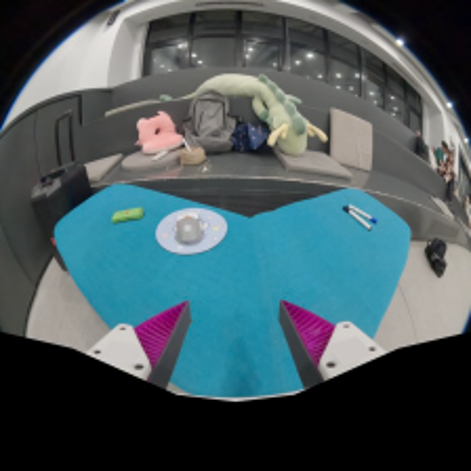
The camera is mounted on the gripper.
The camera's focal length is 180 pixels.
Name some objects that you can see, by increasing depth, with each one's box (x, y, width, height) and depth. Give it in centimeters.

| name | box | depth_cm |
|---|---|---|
| green object | [111, 208, 32, 15] | 52.0 |
| beige cushion | [84, 153, 38, 30] | 88.4 |
| green dragon plush toy | [181, 74, 147, 82] | 90.2 |
| tan pouch | [179, 147, 27, 19] | 92.5 |
| beige cushion | [122, 149, 57, 21] | 93.8 |
| gray backpack | [183, 90, 53, 63] | 100.1 |
| beige cushion | [273, 145, 80, 34] | 103.0 |
| pink plush pillow | [137, 111, 46, 42] | 106.7 |
| beige cushion | [330, 109, 42, 61] | 110.4 |

